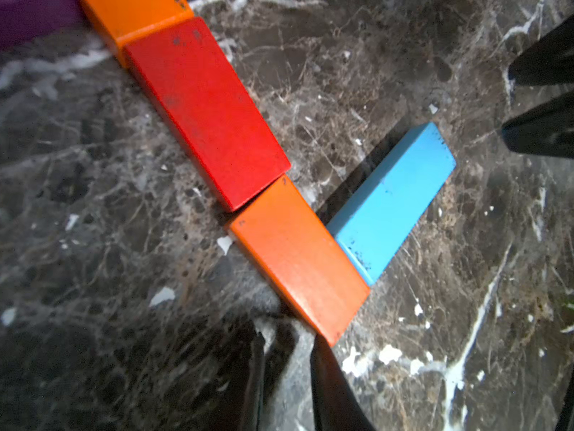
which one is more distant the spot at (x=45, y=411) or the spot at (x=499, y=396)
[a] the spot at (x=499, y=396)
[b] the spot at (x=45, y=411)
a

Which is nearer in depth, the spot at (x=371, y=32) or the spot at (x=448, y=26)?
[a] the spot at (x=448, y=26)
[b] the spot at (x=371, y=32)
b

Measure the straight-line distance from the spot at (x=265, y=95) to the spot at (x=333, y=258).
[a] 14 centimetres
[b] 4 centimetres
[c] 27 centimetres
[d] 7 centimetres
d

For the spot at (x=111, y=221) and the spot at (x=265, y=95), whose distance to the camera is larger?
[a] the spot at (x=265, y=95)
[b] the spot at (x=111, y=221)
a

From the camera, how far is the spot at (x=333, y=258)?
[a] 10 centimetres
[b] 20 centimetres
a

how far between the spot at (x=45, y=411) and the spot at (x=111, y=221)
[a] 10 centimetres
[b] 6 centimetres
b

